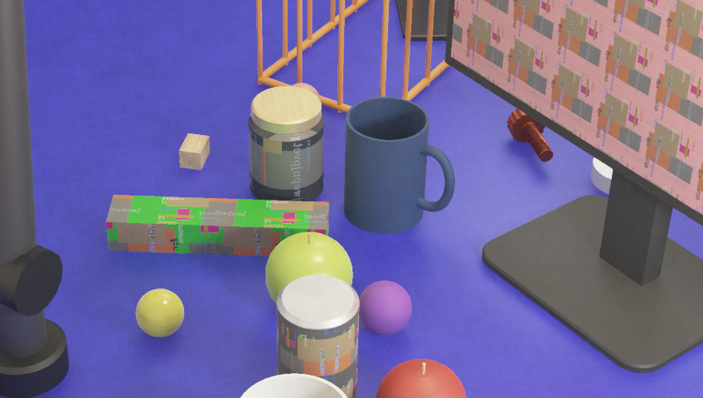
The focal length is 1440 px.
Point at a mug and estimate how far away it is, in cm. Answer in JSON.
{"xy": [390, 166], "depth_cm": 136.7}
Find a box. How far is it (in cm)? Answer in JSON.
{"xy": [209, 224], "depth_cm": 136.1}
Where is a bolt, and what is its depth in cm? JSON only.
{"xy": [529, 133], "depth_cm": 152.4}
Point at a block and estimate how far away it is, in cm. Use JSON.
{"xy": [194, 151], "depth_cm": 148.7}
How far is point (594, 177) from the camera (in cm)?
148.6
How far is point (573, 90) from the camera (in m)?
1.307
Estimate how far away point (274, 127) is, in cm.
138.6
